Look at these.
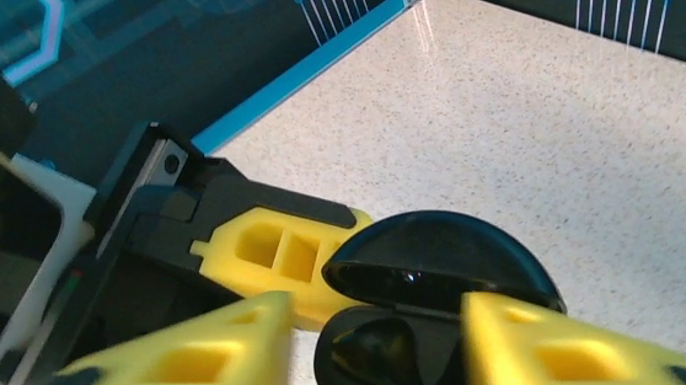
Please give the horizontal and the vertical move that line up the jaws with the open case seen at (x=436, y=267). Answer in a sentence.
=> To aim the arm at the open case seen at (x=436, y=267), jog it 10 mm to the right and 11 mm up.
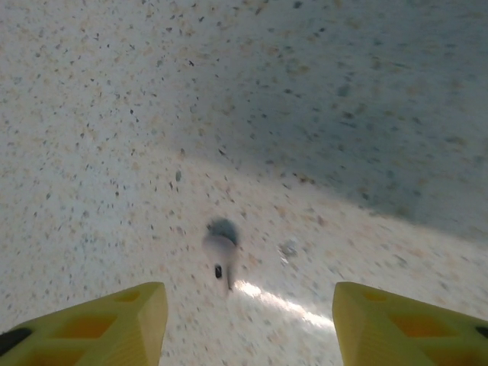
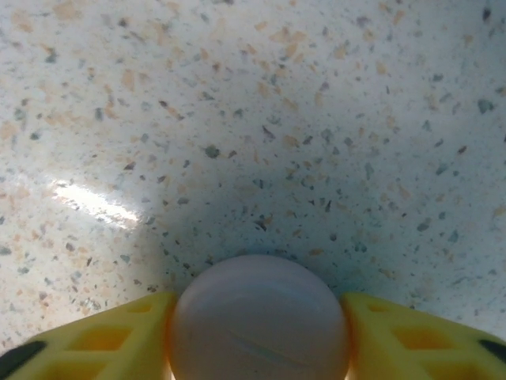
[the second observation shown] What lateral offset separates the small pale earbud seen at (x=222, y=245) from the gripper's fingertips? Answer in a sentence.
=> The horizontal offset in the image from the tool tip to the small pale earbud seen at (x=222, y=245) is 12 mm to the left.
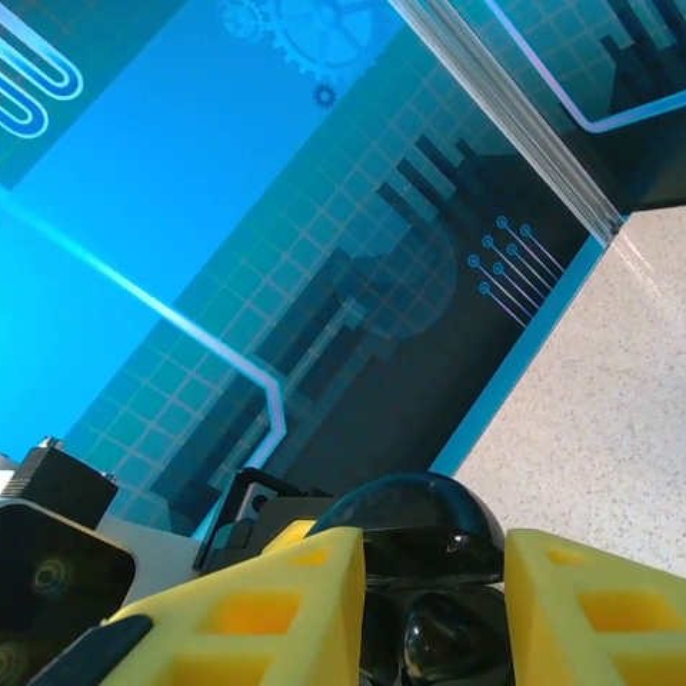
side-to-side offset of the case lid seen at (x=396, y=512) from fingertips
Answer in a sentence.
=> Centering the tool tip on the case lid seen at (x=396, y=512) calls for a sideways translation of 7 mm to the left.
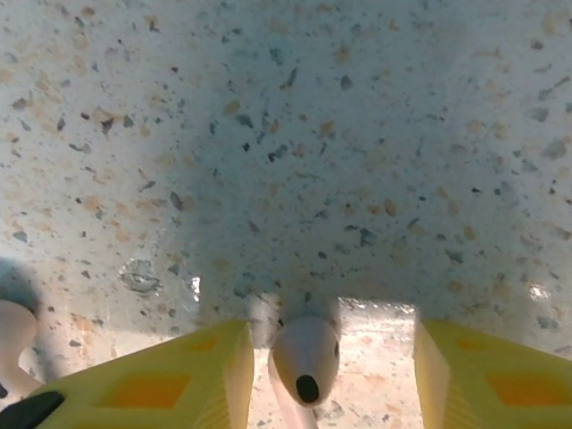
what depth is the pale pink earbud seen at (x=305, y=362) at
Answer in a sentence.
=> The depth of the pale pink earbud seen at (x=305, y=362) is 83 mm.
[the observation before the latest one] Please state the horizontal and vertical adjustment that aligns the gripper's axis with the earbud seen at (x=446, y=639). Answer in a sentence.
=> In the wrist camera view, aligning the jaws with the earbud seen at (x=446, y=639) takes a move of 2 mm to the right and 9 mm down.
